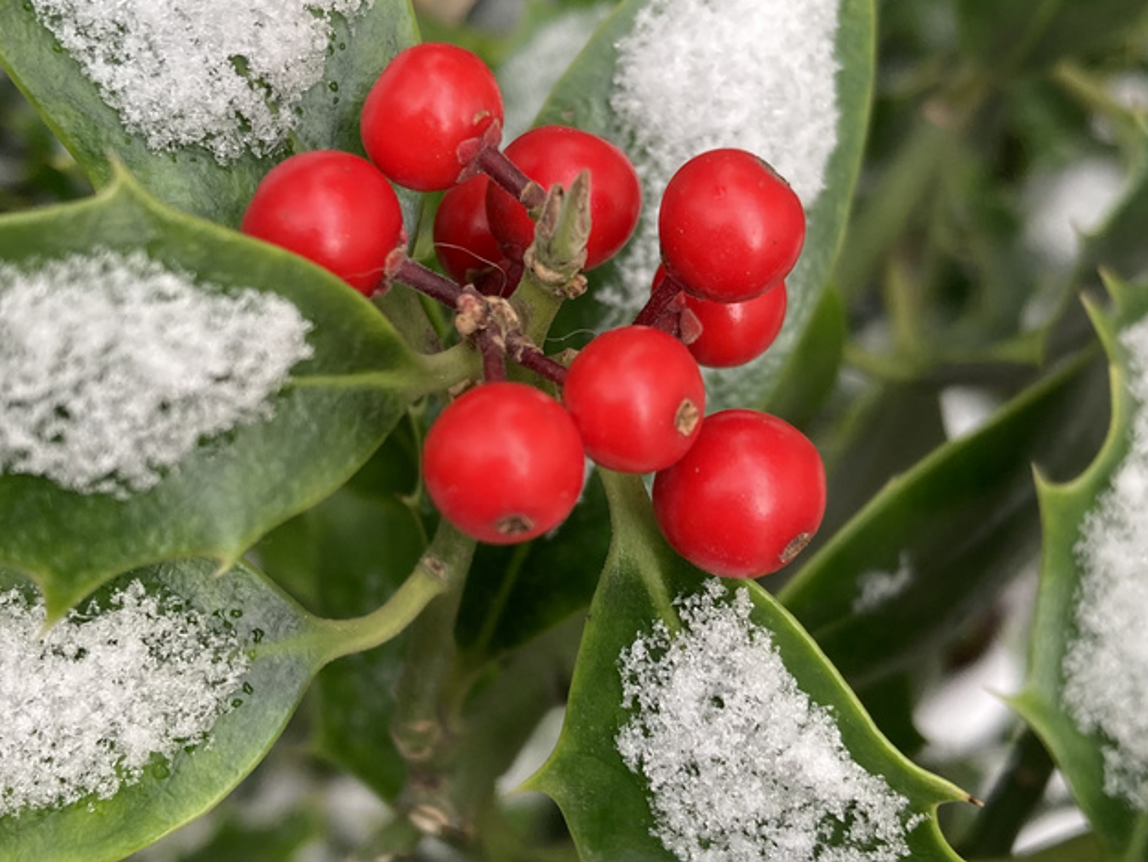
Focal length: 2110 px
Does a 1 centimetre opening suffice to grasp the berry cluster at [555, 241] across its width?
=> nope
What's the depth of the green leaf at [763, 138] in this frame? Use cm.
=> 13.4
